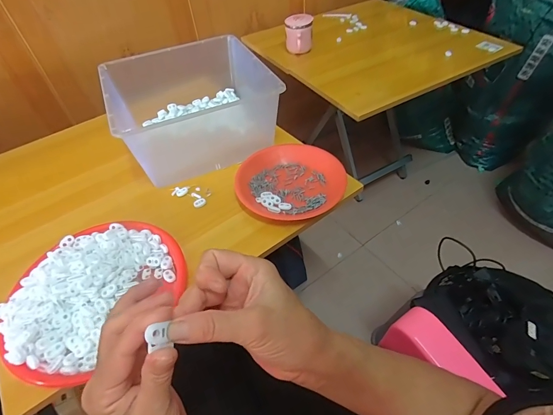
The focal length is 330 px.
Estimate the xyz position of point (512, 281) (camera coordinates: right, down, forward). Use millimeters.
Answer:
(424, 133, 587)

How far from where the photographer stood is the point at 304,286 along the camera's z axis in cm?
105.5

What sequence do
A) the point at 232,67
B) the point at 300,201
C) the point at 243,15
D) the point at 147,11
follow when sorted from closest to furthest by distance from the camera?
the point at 300,201 < the point at 232,67 < the point at 147,11 < the point at 243,15

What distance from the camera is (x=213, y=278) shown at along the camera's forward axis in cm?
24.1

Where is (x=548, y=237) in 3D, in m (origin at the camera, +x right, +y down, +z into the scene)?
(0.815, 0.089, 0.979)

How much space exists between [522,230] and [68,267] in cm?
122.1

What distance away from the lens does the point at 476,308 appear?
607mm

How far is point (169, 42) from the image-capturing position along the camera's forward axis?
3.148 ft

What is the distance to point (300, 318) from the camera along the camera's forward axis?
0.24 meters

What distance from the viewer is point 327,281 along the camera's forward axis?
1.04 metres

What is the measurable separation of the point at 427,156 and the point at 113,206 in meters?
1.08

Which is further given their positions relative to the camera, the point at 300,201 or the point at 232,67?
the point at 232,67

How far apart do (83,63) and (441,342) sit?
1023 millimetres

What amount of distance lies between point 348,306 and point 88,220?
75.2cm

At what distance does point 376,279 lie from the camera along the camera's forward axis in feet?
3.29

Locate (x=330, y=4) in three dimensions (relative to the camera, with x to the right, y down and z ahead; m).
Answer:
(0.197, -0.747, 1.204)

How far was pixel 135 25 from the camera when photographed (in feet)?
2.94

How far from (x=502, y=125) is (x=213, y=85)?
98.4 cm

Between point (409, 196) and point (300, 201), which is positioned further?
point (409, 196)

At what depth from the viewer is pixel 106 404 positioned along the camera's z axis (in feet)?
0.73

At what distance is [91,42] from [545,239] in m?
1.42

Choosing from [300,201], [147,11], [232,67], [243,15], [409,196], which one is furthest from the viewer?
[409,196]
